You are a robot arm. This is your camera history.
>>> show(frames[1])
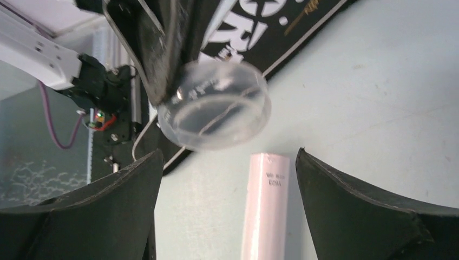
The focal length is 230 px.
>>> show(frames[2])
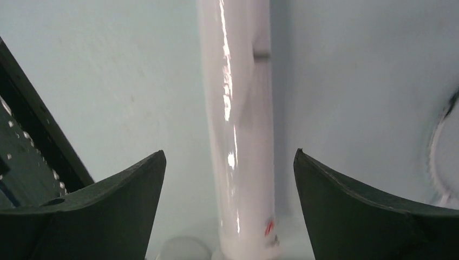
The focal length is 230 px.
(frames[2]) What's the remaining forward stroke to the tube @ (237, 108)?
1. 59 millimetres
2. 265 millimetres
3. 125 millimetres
1
